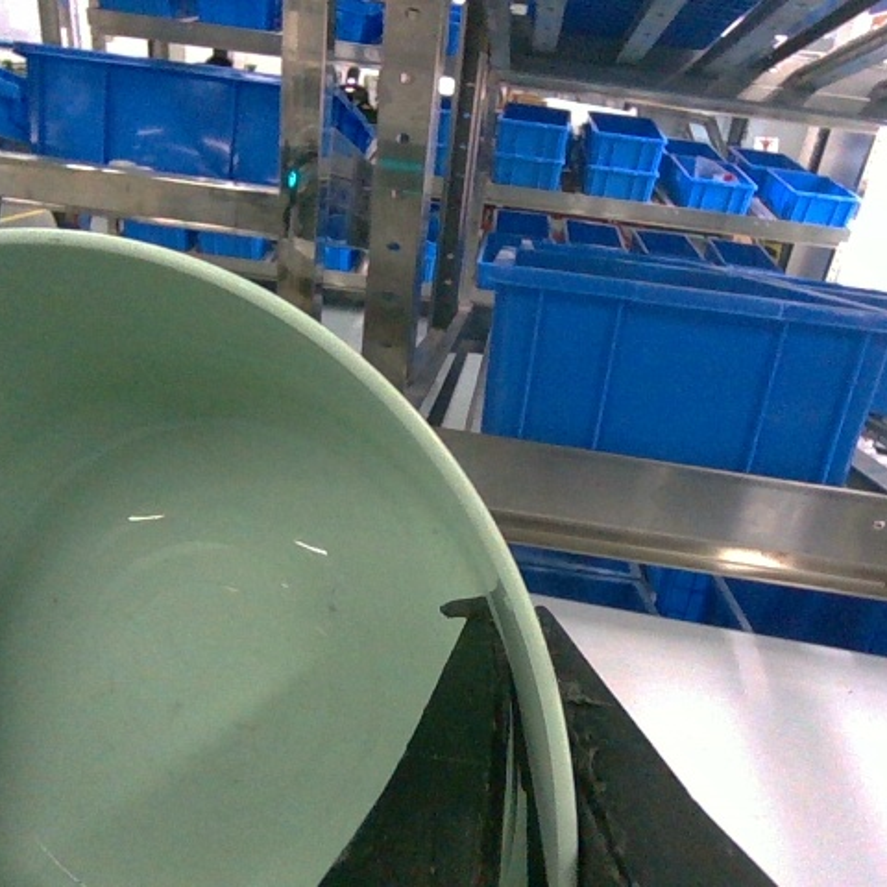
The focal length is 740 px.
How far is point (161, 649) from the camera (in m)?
0.117
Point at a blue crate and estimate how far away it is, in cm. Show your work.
Position in the image: (730, 370)
Opposite edges: (492, 333), (873, 392)
Apparent size = √((873 - 492)² + (392 - 333)²) = 386 px
True size ≈ 31.3 cm
Distance from the camera = focal length × true size / apparent size = 740 × 31.3 / 386 = 60.0 cm
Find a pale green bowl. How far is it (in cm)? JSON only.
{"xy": [156, 544], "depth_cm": 11.8}
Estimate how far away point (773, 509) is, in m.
0.637
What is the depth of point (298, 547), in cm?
11.2
